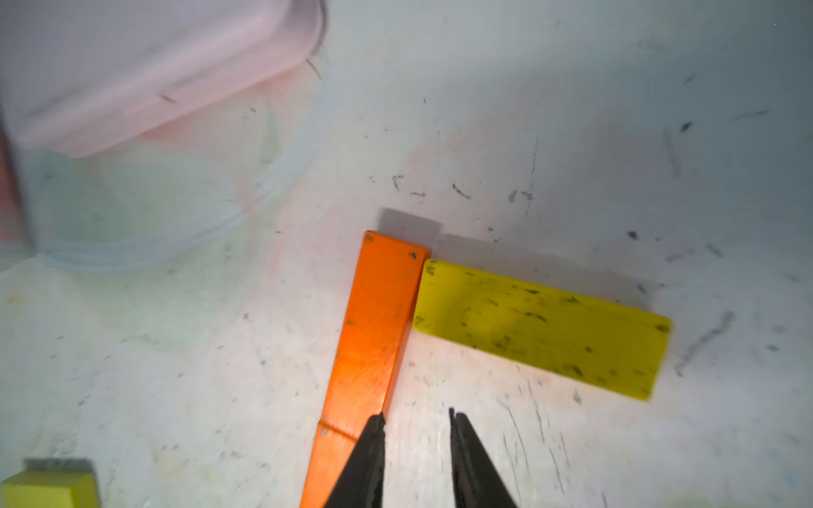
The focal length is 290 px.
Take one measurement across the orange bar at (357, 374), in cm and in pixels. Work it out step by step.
Real size ≈ 3.0 cm
Edges: (333, 368), (394, 385)
Size in the image = √((394 - 333)² + (385 - 368)²) = 63 px
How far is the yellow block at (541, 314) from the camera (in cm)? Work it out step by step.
Real size ≈ 2.9 cm
Edges: (527, 363), (550, 288)
Size in the image = √((550 - 527)² + (363 - 288)²) = 78 px
Distance from the camera = focal length · real size / size in the image = 290 · 2.9 / 78 = 10.8 cm
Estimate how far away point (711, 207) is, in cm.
10.4
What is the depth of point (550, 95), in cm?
11.6
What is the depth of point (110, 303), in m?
0.20
